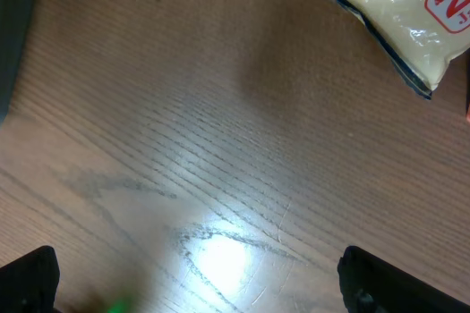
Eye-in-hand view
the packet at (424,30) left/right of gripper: Right
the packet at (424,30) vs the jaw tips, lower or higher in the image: Higher
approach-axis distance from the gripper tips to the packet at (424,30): 0.074 meters
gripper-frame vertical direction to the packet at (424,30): Up
